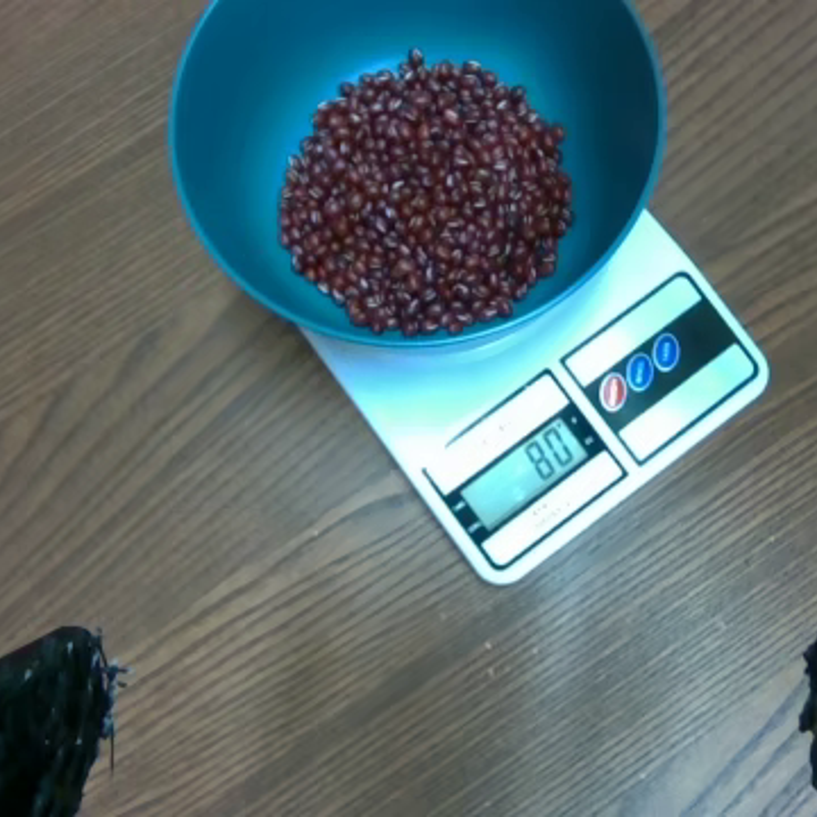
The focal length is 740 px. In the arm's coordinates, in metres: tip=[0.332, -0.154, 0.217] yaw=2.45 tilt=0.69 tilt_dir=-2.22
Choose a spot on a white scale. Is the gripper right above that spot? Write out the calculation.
White scale: pixel (532, 420)
Where the gripper would land: (479, 611)
Offset right in the image: about 0.021 m
Offset up in the image: about 0.078 m
Image right, in the arm's axes = (cos(yaw), sin(yaw)) = (cos(2.45), sin(2.45)) = (-0.770, 0.638)
Image up, in the arm's axes = (-sin(yaw), cos(yaw)) = (-0.638, -0.770)
Move = offset right * image right + offset up * image up = 0.021 * (-0.770, 0.638) + 0.078 * (-0.638, -0.770) = (-0.066, -0.047) m
New position = tip + move = (0.332, -0.154) + (-0.066, -0.047) = (0.266, -0.201) m
Distance to move = sqrt((-0.066)^2 + (-0.047)^2) = 0.081 m
Lined up (within 0.02 m)? 0.081 >= 0.02, so no
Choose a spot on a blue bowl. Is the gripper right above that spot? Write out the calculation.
Blue bowl: pixel (273, 53)
Where the gripper would land: (479, 611)
Offset right in the image: about -0.080 m
Offset up in the image: about 0.210 m
Image right, in the arm's axes = (cos(yaw), sin(yaw)) = (cos(2.45), sin(2.45)) = (-0.770, 0.638)
Image up, in the arm's axes = (-sin(yaw), cos(yaw)) = (-0.638, -0.770)
Move = offset right * image right + offset up * image up = -0.080 * (-0.770, 0.638) + 0.210 * (-0.638, -0.770) = (-0.072, -0.213) m
New position = tip + move = (0.332, -0.154) + (-0.072, -0.213) = (0.260, -0.367) m
Distance to move = sqrt((-0.072)^2 + (-0.213)^2) = 0.225 m
Lined up (within 0.02 m)? 0.225 >= 0.02, so no
